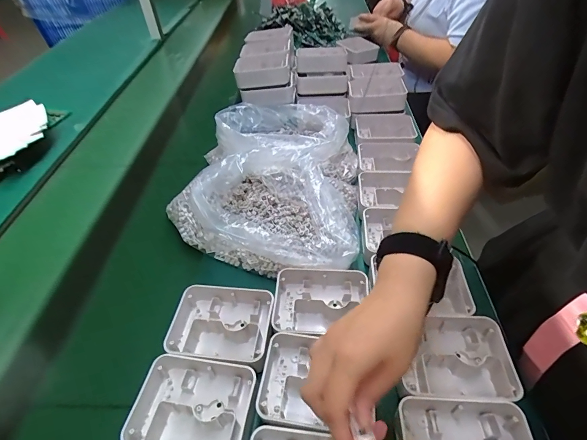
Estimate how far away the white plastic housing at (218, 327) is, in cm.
45.1
